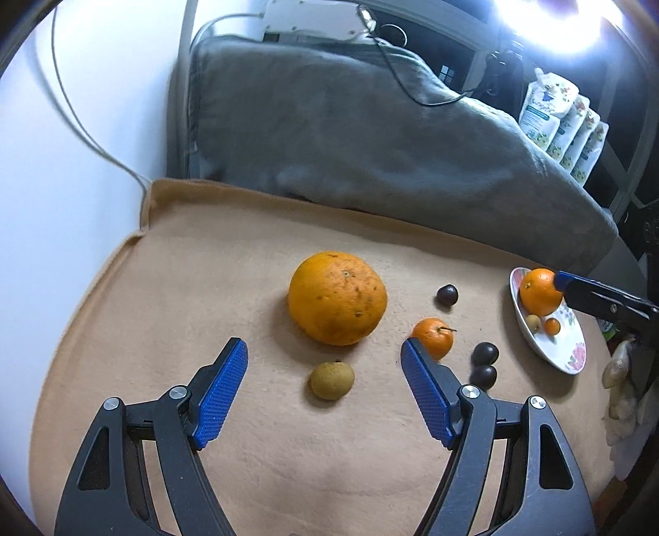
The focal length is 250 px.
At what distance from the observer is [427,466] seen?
0.130m

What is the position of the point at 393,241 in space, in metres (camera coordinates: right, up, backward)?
(0.082, 0.038, -0.292)

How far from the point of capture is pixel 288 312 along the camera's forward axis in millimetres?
200

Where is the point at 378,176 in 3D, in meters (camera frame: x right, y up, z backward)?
(0.057, 0.103, -0.250)

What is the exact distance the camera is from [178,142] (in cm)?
23.1

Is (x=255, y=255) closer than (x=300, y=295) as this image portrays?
No

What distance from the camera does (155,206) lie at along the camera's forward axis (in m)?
0.228

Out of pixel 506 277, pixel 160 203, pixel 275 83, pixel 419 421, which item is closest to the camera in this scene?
pixel 419 421

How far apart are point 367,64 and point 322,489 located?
35.0 centimetres

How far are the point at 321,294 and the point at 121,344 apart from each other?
0.520 feet

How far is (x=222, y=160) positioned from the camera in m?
0.255

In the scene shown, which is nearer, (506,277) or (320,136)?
(320,136)

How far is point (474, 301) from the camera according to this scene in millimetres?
257

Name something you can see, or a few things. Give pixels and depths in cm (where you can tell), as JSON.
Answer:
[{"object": "mandarin", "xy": [432, 337], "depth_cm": 18.1}, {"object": "plate", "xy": [564, 354]}, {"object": "large orange", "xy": [337, 297], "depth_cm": 16.3}, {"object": "small yellow-brown fruit", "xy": [331, 380], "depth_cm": 15.1}, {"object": "grey blanket", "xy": [370, 135], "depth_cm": 22.8}]

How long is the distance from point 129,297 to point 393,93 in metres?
0.307

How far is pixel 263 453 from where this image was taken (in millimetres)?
123

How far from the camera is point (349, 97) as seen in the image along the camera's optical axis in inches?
8.12

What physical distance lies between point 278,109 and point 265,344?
0.228 m
